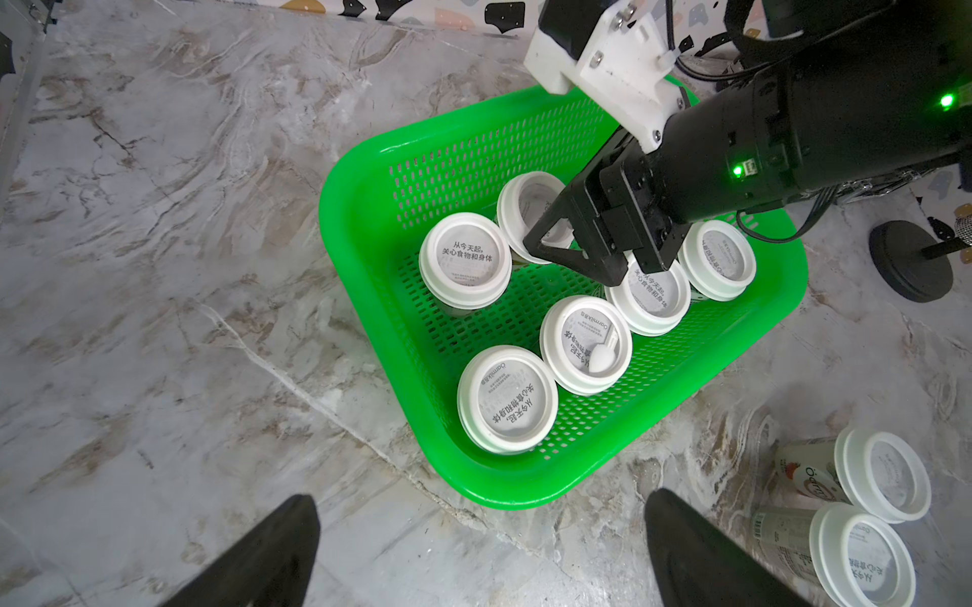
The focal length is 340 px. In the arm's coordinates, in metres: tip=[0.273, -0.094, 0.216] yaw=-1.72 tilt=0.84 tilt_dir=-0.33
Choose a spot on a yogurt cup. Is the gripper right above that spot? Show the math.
Yogurt cup: pixel (862, 469)
Spot straight below the gripper: (442, 479)
Gap right in the picture ≈ 0.341 m
Gap up in the picture ≈ 0.003 m
Picture right, in the arm's axes = (cos(yaw), sin(yaw)) = (cos(-1.72), sin(-1.72)) = (-0.149, -0.989)
Picture up, in the arm's axes = (-sin(yaw), cos(yaw)) = (0.989, -0.149)
Move = gap right × picture right + gap up × picture up = 0.341 × (-0.149, -0.989) + 0.003 × (0.989, -0.149) = (-0.048, -0.338) m
Target = tip + move = (0.273, -0.094) + (-0.048, -0.338) = (0.225, -0.432) m
Length of the move = √((-0.048)² + (-0.338)²) = 0.341 m
Lined up (within 0.02 m)? 0.341 ≥ 0.02, so no
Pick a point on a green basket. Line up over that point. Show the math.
Green basket: pixel (433, 169)
Spot straight below the gripper: (442, 479)
Gap right in the picture ≈ -0.015 m
Gap up in the picture ≈ 0.224 m
Picture right, in the arm's axes = (cos(yaw), sin(yaw)) = (cos(-1.72), sin(-1.72)) = (-0.149, -0.989)
Picture up, in the arm's axes = (-sin(yaw), cos(yaw)) = (0.989, -0.149)
Move = gap right × picture right + gap up × picture up = -0.015 × (-0.149, -0.989) + 0.224 × (0.989, -0.149) = (0.224, -0.019) m
Target = tip + move = (0.273, -0.094) + (0.224, -0.019) = (0.497, -0.113) m
Length of the move = √(0.224² + (-0.019)²) = 0.225 m
Already lined up (within 0.02 m)? 0.225 ≥ 0.02, so no
